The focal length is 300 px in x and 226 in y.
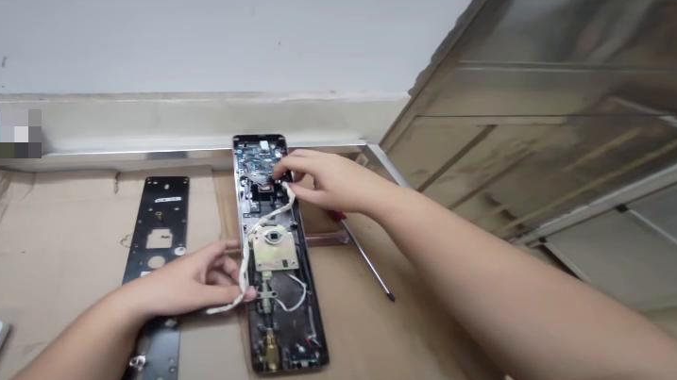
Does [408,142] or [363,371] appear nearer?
[363,371]

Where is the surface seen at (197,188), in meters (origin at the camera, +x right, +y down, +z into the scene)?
(-0.234, -0.001, 0.458)

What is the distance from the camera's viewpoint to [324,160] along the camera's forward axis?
37.0 centimetres

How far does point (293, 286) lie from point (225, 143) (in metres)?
0.28

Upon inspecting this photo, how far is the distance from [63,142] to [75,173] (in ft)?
0.30

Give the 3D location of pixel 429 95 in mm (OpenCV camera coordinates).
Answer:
(136, -203, 527)

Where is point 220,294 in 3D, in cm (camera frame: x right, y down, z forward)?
(-12.1, 14.3, 30.0)

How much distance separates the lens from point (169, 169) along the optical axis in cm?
45.5

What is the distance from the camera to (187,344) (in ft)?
1.02

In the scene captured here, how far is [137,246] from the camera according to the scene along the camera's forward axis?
1.185 feet

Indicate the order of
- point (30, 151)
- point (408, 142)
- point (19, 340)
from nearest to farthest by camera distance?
point (19, 340) → point (30, 151) → point (408, 142)

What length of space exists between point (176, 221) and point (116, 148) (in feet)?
0.56

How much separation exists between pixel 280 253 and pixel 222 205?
0.16m

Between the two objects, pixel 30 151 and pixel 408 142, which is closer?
pixel 30 151

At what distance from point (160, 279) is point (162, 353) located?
0.12 m

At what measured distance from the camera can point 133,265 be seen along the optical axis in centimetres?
34.3

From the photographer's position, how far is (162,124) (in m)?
0.37

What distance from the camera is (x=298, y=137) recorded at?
498 millimetres

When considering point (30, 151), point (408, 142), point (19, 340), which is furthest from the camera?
point (408, 142)

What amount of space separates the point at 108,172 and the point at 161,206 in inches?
5.19

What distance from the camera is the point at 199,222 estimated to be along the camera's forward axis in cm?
42.0

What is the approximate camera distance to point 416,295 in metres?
0.46
